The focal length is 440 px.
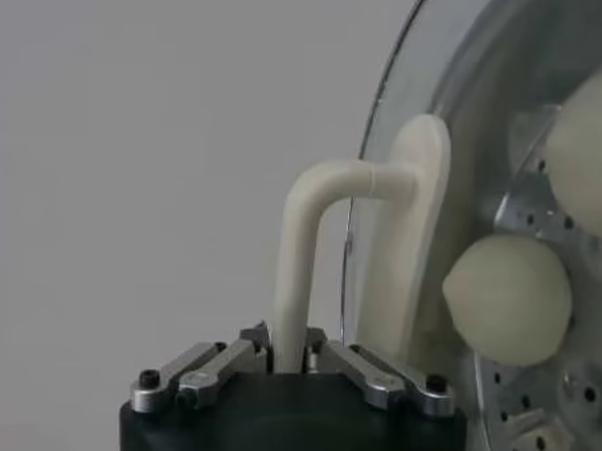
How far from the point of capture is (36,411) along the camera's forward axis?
1.607ft

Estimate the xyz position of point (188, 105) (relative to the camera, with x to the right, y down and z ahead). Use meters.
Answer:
(-0.120, -0.128, 0.454)

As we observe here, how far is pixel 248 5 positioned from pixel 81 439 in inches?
20.87

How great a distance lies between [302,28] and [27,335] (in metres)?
0.460

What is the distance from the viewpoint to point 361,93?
1.532 ft

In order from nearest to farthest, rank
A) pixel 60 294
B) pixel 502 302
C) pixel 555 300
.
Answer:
pixel 502 302 < pixel 555 300 < pixel 60 294

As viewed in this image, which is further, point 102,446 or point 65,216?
point 102,446

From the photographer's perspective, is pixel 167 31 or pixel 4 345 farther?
pixel 4 345

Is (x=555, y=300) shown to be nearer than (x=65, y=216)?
Yes

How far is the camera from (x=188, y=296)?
0.489 meters

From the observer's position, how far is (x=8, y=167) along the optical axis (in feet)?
1.468

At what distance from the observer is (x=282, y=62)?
45.1 cm

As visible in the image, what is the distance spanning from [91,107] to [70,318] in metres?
0.239

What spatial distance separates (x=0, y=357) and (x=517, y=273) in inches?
21.30

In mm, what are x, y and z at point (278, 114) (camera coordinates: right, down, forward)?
(-25, -118, 463)

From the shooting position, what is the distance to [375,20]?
1.452ft

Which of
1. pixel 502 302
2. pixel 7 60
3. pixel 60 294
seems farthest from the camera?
pixel 60 294

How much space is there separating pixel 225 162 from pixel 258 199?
0.178ft

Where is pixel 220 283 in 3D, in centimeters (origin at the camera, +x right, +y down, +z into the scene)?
(-9.3, 6.6, 49.1)

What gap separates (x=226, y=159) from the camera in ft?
1.530

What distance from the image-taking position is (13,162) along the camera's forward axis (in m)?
0.447

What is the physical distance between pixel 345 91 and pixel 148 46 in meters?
0.211

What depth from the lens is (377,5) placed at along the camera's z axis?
17.19 inches
